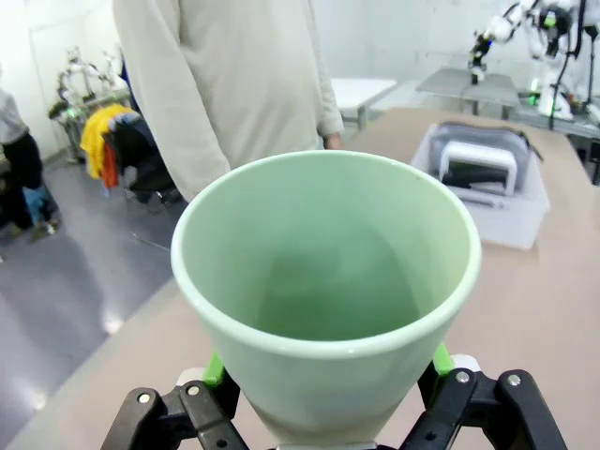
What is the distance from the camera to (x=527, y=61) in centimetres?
255.2

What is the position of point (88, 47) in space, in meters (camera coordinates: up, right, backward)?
(2.947, -3.311, -3.772)

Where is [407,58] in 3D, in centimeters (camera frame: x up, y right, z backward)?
(186.7, 102.2, -300.8)

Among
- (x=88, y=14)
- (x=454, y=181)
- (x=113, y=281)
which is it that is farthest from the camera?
(x=88, y=14)

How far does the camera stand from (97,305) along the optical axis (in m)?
1.740

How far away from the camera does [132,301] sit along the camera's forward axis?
1.756 metres

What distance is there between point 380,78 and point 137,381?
3576mm

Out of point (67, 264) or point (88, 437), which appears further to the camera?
point (67, 264)

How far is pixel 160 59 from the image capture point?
1.431 ft

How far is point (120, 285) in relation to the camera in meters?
1.884

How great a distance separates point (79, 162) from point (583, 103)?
20.048 feet

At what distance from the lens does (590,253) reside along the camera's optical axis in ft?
1.273

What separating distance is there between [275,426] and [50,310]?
92.17 inches

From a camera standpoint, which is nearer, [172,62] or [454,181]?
[172,62]

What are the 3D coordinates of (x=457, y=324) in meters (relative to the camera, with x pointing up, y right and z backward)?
(-0.090, 0.163, -0.334)

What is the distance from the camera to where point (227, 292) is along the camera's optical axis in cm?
11.6

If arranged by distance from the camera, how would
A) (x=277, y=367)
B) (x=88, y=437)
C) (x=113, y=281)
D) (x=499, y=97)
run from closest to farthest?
(x=277, y=367) → (x=88, y=437) → (x=499, y=97) → (x=113, y=281)

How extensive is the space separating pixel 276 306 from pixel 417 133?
805 millimetres

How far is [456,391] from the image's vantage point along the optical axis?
0.289 ft

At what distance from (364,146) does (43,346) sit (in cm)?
197.8

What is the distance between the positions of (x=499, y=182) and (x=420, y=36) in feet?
10.227

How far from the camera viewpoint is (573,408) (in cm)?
22.3

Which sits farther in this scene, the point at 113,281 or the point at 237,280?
the point at 113,281
